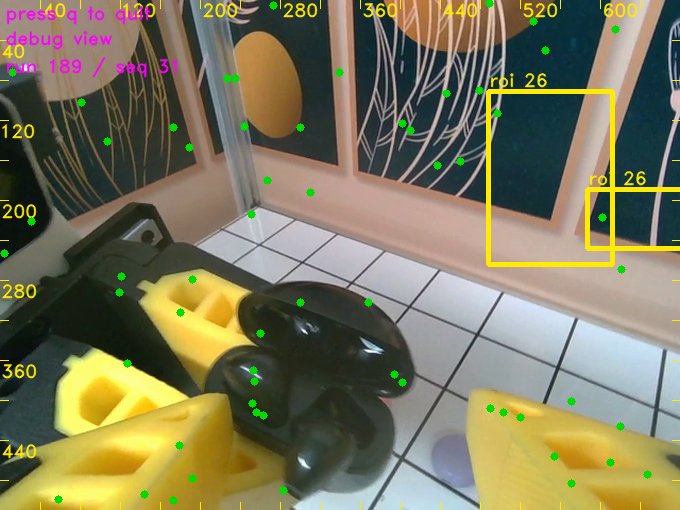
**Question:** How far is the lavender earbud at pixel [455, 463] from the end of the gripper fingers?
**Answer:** 36.9 cm

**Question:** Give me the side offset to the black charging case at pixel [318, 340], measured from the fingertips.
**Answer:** left: 0.7 cm

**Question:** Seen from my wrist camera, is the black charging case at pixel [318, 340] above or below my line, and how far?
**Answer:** up: 1.0 cm

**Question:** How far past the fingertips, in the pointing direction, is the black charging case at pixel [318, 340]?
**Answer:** 1.3 cm

